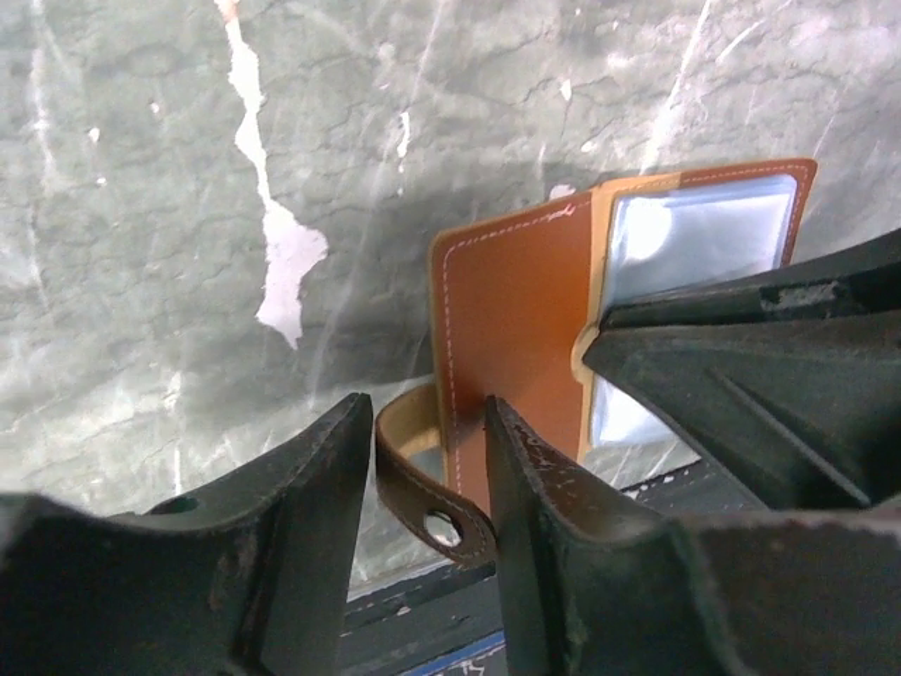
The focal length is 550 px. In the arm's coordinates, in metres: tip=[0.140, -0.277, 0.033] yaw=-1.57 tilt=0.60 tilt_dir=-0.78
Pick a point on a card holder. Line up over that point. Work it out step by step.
Card holder: pixel (527, 280)
Spot straight below the gripper: (444, 400)
Error right in the picture ≈ 0.029 m
Error up in the picture ≈ 0.029 m
Picture right, in the arm's axes = (cos(yaw), sin(yaw)) = (cos(-1.57), sin(-1.57)) = (0.001, -1.000)
Picture up, in the arm's axes = (-sin(yaw), cos(yaw)) = (1.000, 0.001)
Move = error right × picture right + error up × picture up = 0.029 × (0.001, -1.000) + 0.029 × (1.000, 0.001) = (0.029, -0.029) m
Target = tip + move = (0.140, -0.277) + (0.029, -0.029) = (0.169, -0.306) m
Distance to move = √(0.029² + (-0.029)²) = 0.041 m
Lined up before moving (within 0.02 m)? 0.041 ≥ 0.02, so no
